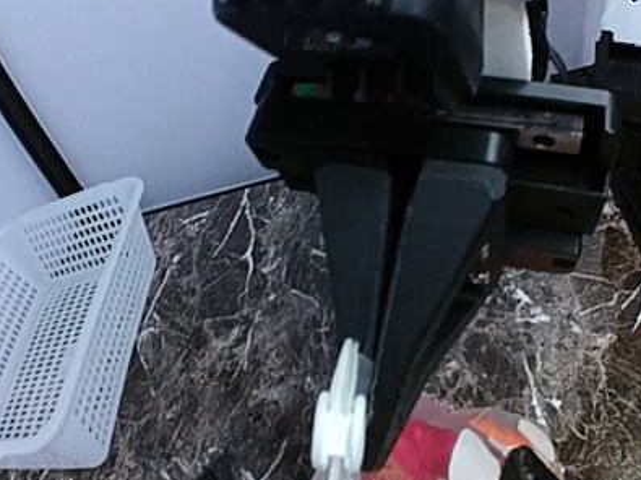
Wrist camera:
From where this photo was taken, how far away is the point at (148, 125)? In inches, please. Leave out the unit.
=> 29.7
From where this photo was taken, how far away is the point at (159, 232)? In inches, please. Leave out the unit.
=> 27.8
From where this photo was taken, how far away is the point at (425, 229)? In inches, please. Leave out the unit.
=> 4.9
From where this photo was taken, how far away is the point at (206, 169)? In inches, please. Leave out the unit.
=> 31.5
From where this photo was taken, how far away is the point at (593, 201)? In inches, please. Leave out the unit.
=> 5.4
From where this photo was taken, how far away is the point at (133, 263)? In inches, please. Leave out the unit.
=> 22.7
